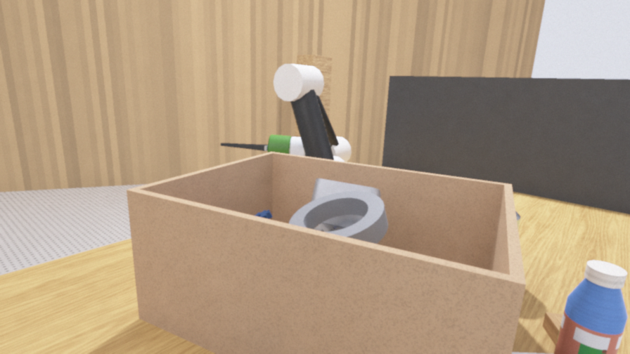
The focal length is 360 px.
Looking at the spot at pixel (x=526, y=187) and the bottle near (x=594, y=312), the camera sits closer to the bottle near (x=594, y=312).
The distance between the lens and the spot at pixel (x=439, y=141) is 122 cm.
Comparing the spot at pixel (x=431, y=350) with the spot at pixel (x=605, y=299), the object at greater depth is the spot at pixel (x=605, y=299).
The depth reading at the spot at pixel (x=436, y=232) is 55 cm.
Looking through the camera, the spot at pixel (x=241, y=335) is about 37 cm away.
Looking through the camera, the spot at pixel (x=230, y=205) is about 57 cm away.
